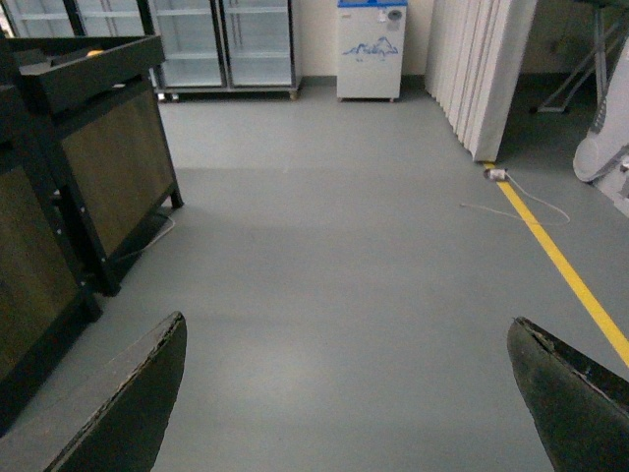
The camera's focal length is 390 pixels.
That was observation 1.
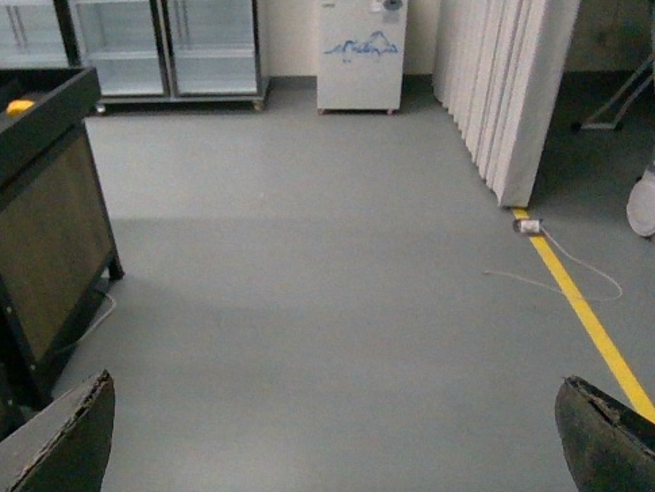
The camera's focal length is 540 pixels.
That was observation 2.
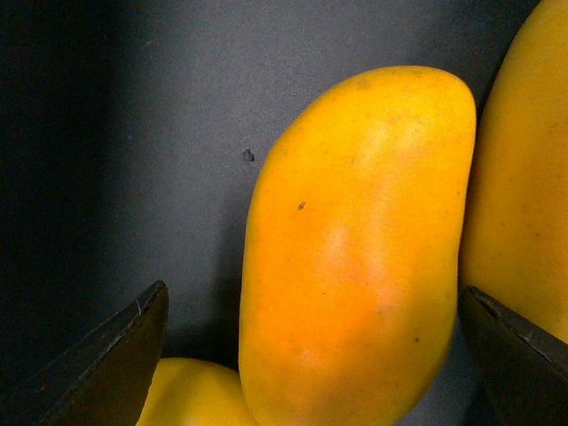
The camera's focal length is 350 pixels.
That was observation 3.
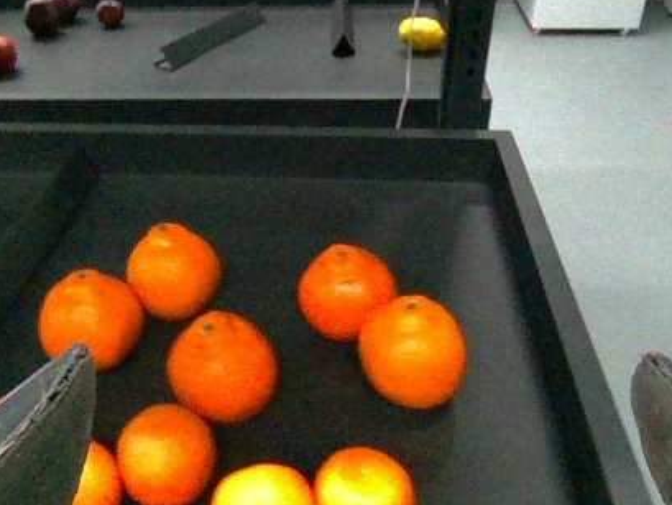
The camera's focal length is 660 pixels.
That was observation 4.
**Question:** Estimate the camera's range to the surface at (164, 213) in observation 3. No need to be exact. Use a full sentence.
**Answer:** The surface at (164, 213) in observation 3 lies at roughly 14 cm from the camera.

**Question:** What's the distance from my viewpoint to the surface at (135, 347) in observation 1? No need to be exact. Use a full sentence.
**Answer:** By my estimate, the surface at (135, 347) in observation 1 is 8 cm from the camera.

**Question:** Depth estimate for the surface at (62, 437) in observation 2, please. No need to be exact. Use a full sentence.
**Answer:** From where the picture was taken, the surface at (62, 437) in observation 2 is about 8 cm away.

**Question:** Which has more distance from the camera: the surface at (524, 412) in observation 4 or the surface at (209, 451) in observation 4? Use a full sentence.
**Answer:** For the surface at (209, 451) in observation 4 versus the surface at (524, 412) in observation 4, the deeper object is the surface at (524, 412) in observation 4.

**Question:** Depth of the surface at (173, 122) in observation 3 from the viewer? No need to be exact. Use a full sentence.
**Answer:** The surface at (173, 122) in observation 3 has a depth from the camera of 13 cm.

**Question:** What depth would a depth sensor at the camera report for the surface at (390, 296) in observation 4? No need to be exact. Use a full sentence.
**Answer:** The surface at (390, 296) in observation 4 is at a depth of 64 cm.

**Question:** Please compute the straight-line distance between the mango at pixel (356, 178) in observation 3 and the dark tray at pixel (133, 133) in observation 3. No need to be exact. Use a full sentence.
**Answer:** Taking depth into account, the mango at pixel (356, 178) in observation 3 and the dark tray at pixel (133, 133) in observation 3 are 10 cm apart.

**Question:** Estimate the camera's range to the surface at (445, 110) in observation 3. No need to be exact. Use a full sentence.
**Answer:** Seen from the camera, the surface at (445, 110) in observation 3 lies at a depth of 8 cm.

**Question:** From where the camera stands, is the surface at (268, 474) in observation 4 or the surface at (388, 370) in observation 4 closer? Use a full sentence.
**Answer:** The nearer to the camera, of the surface at (268, 474) in observation 4 and the surface at (388, 370) in observation 4, is the surface at (268, 474) in observation 4.

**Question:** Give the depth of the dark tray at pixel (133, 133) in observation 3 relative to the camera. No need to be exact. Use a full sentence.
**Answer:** The z-distance from the camera to the dark tray at pixel (133, 133) in observation 3 is 14 cm.

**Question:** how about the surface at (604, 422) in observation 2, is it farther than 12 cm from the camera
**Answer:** No

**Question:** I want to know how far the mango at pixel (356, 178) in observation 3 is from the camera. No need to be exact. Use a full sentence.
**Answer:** The mango at pixel (356, 178) in observation 3 lies at roughly 8 cm from the camera.

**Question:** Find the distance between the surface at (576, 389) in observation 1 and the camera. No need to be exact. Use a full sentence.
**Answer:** The scene depth at the surface at (576, 389) in observation 1 is 8 cm.

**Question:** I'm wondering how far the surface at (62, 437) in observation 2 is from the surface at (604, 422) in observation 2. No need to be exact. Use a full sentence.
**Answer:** The estimated distance from the surface at (62, 437) in observation 2 to the surface at (604, 422) in observation 2 is 8 cm.

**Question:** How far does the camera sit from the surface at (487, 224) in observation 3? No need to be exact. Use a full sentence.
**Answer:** The photo places the surface at (487, 224) in observation 3 at a depth of 9 cm.

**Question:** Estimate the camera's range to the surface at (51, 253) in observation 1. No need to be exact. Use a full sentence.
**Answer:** Relative to the camera, the surface at (51, 253) in observation 1 sits at a depth of 103 cm.

